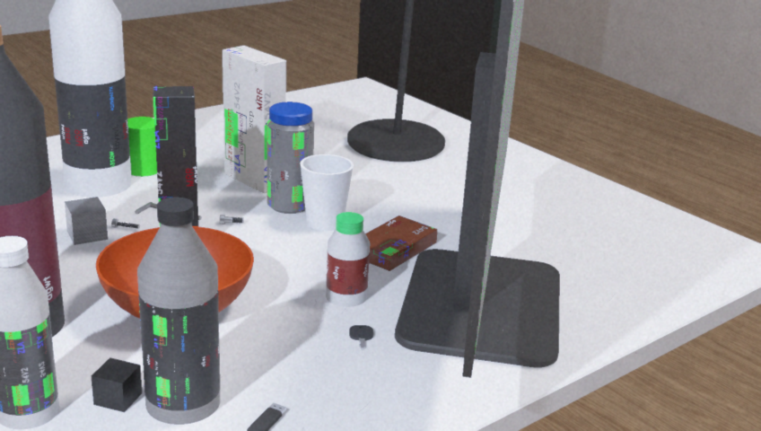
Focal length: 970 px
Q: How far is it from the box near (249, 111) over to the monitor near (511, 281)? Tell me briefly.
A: Just about 0.43 m.
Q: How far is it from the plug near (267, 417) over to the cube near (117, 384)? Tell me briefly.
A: Just about 0.14 m.
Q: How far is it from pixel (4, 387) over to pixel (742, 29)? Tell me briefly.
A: Just about 4.20 m.
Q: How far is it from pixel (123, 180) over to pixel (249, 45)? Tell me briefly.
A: Just about 4.16 m.
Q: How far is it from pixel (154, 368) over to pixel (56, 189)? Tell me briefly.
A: Just about 0.54 m.
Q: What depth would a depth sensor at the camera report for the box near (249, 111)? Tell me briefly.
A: 1.30 m from the camera.
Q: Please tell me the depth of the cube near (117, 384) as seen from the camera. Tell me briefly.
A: Looks like 0.86 m.
